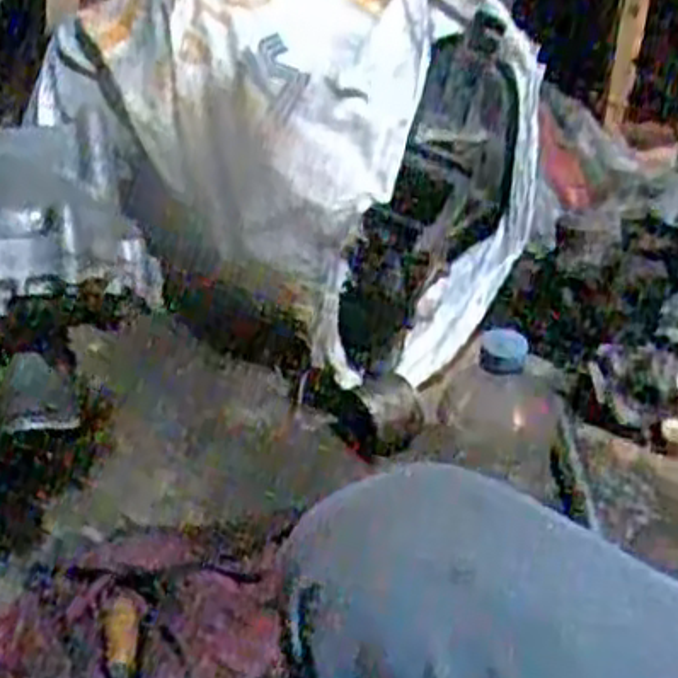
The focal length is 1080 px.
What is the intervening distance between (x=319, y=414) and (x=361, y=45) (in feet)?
1.29

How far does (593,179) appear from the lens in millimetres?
1273

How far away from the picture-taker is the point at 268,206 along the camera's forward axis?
1.06 meters

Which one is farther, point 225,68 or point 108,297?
point 225,68

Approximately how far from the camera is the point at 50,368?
2.791 feet

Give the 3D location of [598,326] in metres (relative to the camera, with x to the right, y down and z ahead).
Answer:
(0.268, -0.014, 1.132)

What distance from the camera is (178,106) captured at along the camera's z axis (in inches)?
45.22

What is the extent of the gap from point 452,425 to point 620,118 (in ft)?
1.70

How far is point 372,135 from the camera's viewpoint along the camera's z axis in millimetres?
1091

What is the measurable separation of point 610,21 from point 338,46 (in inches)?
12.66

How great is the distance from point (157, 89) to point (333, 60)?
0.19 metres

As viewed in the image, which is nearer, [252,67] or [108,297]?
[108,297]

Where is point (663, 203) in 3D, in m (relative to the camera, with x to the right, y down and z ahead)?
(0.342, -0.144, 1.153)

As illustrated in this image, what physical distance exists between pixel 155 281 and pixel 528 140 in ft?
1.60

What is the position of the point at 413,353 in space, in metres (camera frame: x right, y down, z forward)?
(0.080, 0.015, 1.172)

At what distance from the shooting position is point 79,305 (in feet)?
2.71

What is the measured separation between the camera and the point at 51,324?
32.56 inches

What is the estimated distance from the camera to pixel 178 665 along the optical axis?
2.926 feet

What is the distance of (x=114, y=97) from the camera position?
3.818ft

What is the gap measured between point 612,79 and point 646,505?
55.0cm
